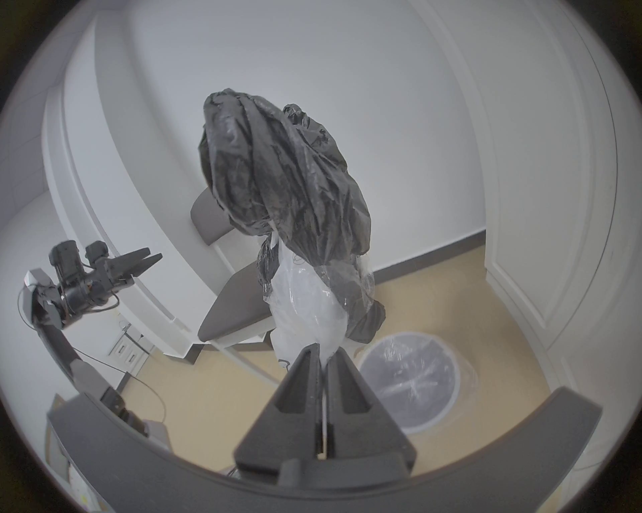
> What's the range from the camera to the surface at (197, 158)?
Roughly 61.9 cm.
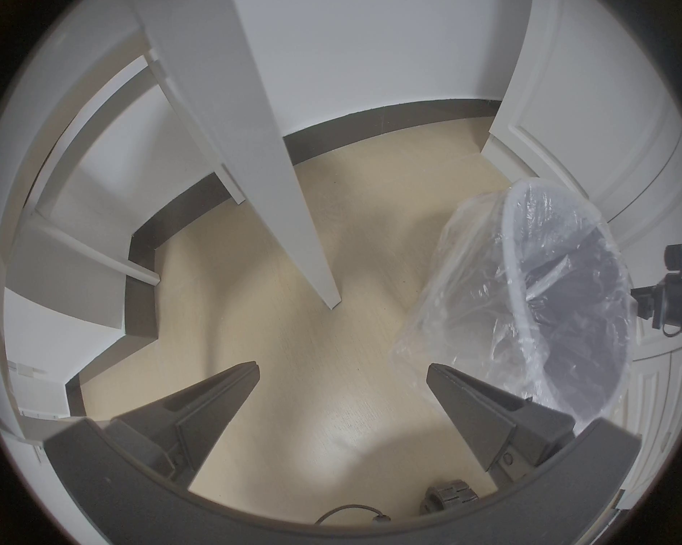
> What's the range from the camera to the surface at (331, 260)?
Roughly 36.6 cm.
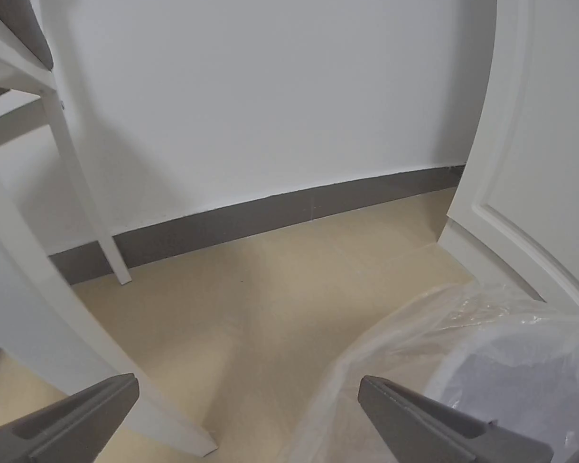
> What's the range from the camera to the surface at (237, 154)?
Roughly 47.0 cm.
